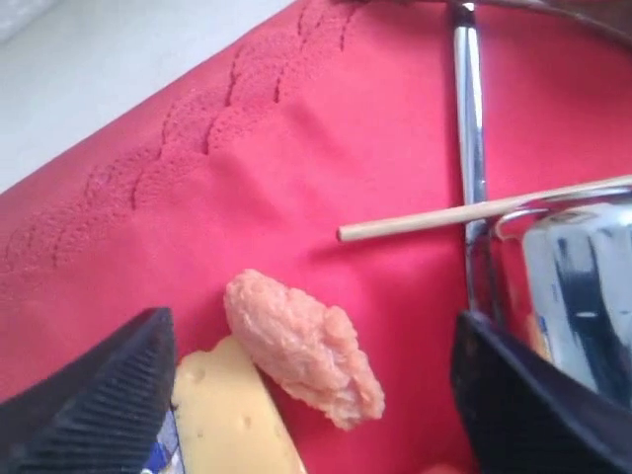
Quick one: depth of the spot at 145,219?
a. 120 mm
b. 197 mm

b.

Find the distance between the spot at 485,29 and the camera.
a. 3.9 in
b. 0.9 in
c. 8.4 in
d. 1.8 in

c.

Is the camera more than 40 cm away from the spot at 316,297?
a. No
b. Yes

a.

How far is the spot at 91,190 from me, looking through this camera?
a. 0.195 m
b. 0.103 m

a.

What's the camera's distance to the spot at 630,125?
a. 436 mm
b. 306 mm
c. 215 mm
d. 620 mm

c.

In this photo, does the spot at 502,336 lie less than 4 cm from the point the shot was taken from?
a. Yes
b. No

b.

